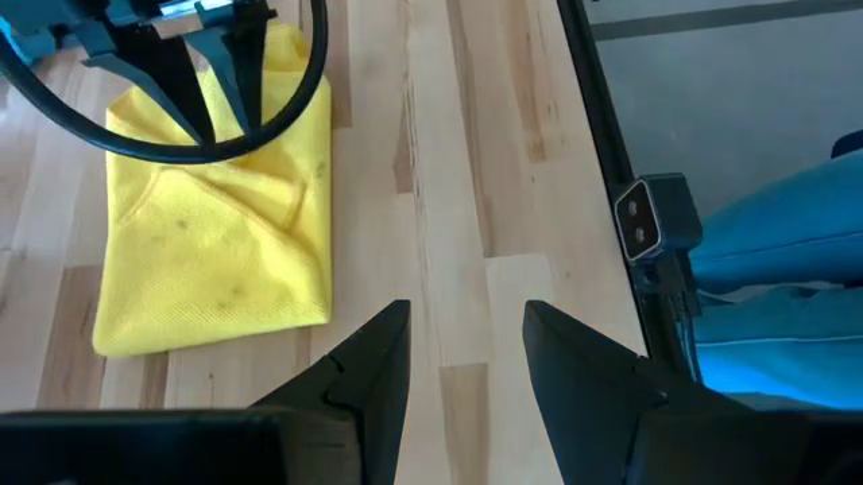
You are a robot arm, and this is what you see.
What's the straight-line gap from fingertip to the cloth located at x=217, y=275? Give it in centimeters.
23.9 cm.
